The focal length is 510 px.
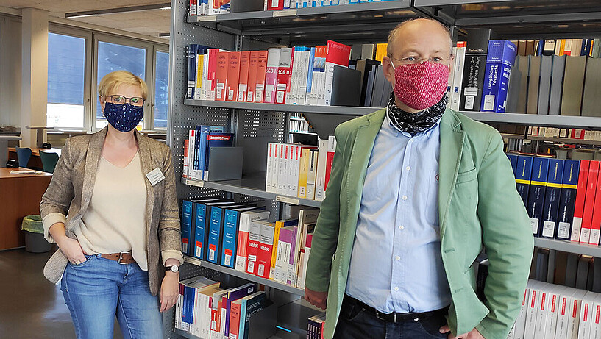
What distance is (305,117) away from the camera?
316 centimetres

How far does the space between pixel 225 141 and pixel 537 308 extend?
6.19ft

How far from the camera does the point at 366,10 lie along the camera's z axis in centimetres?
231

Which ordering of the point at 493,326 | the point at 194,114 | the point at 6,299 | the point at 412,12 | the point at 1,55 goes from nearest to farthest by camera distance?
1. the point at 493,326
2. the point at 412,12
3. the point at 194,114
4. the point at 6,299
5. the point at 1,55

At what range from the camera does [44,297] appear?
4336 mm

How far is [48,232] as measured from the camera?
2.44 meters

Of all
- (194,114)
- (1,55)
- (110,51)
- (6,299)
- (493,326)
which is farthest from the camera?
(110,51)

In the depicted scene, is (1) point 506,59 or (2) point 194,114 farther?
(2) point 194,114

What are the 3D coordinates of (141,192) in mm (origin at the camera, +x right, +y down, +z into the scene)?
(-759, 109, 2420)

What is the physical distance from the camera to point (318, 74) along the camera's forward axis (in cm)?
245

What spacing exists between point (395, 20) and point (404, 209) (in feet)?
4.80

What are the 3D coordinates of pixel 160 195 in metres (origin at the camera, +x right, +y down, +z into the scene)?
(-0.70, 0.13, 2.53)

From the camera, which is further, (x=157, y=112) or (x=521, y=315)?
(x=157, y=112)

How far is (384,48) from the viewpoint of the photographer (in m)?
2.68

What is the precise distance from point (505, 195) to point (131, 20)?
1037 cm

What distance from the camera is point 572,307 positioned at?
196cm

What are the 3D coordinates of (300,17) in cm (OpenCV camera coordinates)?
(0, -79, 264)

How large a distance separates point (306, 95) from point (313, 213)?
630mm

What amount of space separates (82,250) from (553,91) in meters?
2.14

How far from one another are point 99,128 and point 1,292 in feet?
27.3

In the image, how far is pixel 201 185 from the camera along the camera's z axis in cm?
291

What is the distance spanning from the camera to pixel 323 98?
2.43 meters

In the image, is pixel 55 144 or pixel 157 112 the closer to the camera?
pixel 55 144
